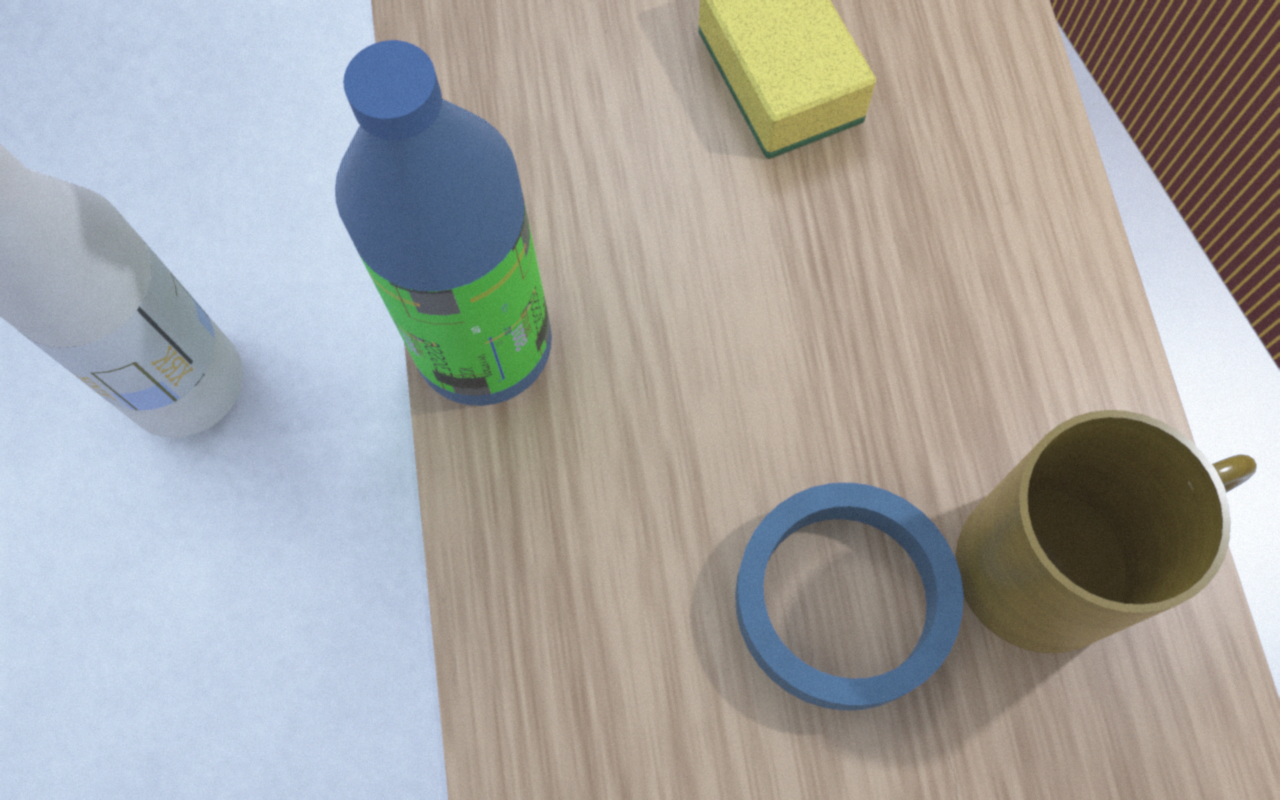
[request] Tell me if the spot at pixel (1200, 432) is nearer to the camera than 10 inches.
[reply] no
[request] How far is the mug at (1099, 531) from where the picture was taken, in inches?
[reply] 21.9 inches
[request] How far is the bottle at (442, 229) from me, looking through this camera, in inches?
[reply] 17.0 inches
